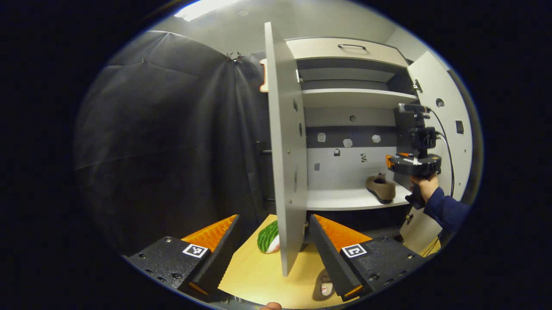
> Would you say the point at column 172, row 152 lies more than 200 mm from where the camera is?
yes
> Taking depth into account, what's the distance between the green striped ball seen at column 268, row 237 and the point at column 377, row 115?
900 mm
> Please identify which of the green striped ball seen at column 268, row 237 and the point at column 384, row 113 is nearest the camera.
The nearer one is the point at column 384, row 113.
